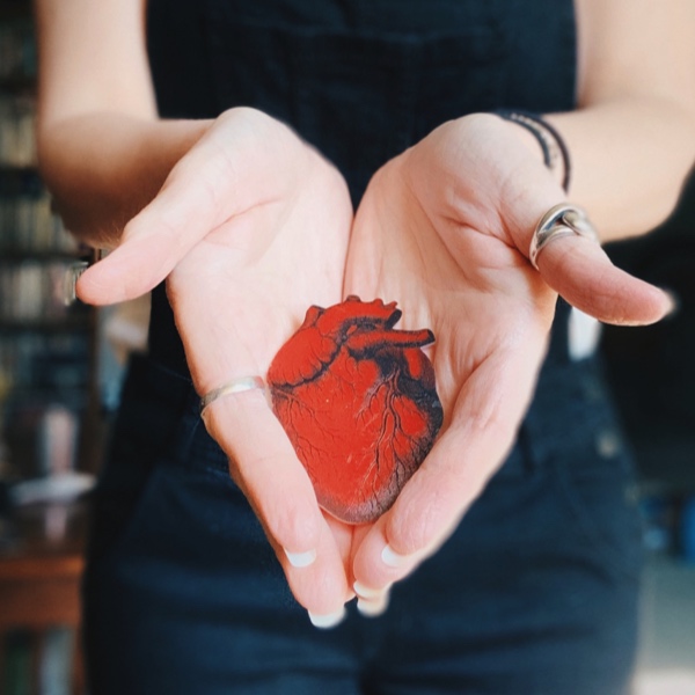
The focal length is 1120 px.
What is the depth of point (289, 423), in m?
0.344
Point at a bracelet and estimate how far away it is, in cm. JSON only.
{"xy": [543, 139], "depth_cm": 39.0}
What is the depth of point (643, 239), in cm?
41.9
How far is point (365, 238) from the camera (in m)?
0.387
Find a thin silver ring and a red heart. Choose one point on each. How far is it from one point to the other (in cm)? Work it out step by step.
Thin silver ring: pixel (232, 389), depth ~ 34.0 cm
Red heart: pixel (356, 403), depth ~ 36.1 cm
Gap in the image plane ~ 3.8 cm
Depth gap = 36.1 - 34.0 = 2.1 cm
Distance = sqrt(gap in the image plane**2 + depth gap**2) = sqrt(3.8**2 + 2.1**2) = 4.3 cm
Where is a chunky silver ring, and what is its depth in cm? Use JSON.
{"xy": [560, 228], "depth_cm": 33.2}
